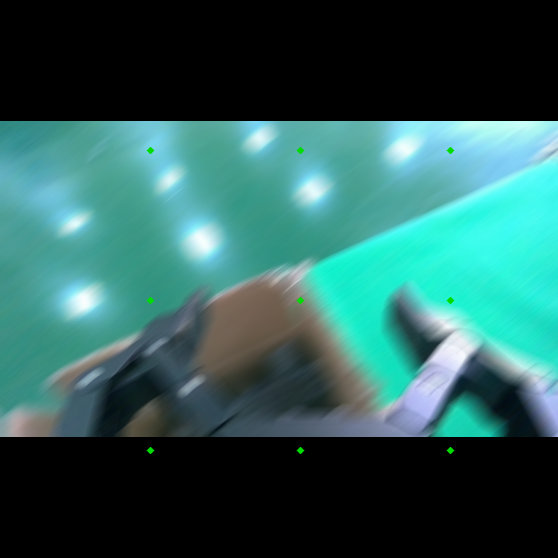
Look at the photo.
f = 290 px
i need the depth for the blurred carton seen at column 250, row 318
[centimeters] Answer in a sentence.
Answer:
The distance from the camera to the blurred carton seen at column 250, row 318 is 31.8 cm.
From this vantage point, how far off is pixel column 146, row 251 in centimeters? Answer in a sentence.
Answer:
Relative to the camera, pixel column 146, row 251 sits at a depth of 54.2 cm.
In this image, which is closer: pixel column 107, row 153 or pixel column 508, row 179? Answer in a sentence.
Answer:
Between pixel column 107, row 153 and pixel column 508, row 179, the lens is nearest to pixel column 508, row 179.
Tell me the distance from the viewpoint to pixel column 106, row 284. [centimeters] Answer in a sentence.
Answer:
The z-distance from the camera to pixel column 106, row 284 is 51.7 cm.
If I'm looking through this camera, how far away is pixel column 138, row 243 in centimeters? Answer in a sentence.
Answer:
The distance between the lens and pixel column 138, row 243 is 55.3 cm.
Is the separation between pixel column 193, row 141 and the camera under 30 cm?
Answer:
No
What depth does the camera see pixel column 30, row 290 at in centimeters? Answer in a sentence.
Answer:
Relative to the camera, pixel column 30, row 290 sits at a depth of 52.7 cm.
